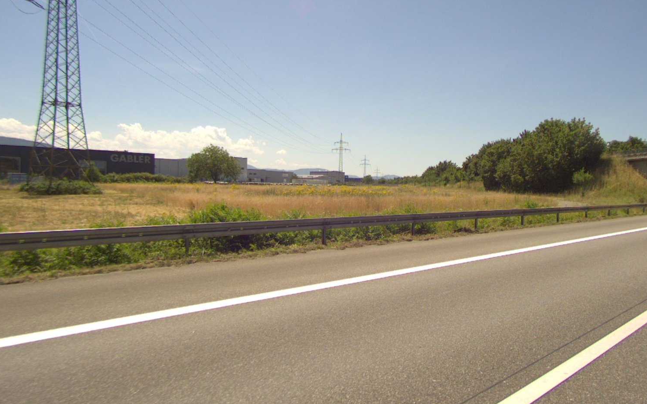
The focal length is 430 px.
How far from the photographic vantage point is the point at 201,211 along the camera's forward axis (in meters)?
12.9

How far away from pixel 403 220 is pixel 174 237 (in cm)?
738

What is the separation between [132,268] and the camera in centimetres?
817

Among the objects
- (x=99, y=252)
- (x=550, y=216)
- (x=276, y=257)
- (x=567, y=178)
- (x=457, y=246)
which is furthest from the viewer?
(x=567, y=178)

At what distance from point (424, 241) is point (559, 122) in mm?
70315

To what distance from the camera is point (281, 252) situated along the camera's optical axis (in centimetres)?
1043

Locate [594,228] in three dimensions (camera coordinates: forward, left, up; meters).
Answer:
(17.08, -10.87, -1.02)

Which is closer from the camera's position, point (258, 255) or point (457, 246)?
point (258, 255)

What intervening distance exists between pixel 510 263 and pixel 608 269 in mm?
1704

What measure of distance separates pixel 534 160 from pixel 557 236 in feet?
180

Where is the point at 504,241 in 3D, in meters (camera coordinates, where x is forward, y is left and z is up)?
(12.72, -5.38, -1.12)

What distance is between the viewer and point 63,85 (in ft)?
170

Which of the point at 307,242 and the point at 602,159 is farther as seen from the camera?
the point at 602,159

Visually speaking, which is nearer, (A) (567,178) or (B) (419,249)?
(B) (419,249)

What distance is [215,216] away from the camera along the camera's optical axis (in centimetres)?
1235

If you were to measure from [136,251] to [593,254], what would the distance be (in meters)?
10.9

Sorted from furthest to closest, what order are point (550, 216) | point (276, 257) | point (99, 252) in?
point (550, 216)
point (99, 252)
point (276, 257)

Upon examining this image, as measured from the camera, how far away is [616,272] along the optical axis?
770 centimetres

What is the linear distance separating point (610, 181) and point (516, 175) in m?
12.2

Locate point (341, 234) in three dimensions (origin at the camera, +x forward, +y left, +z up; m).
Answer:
(14.75, -0.62, -1.07)

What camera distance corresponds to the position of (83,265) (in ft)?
31.5

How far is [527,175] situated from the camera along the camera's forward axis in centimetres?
6551

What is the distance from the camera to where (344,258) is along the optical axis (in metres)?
9.46
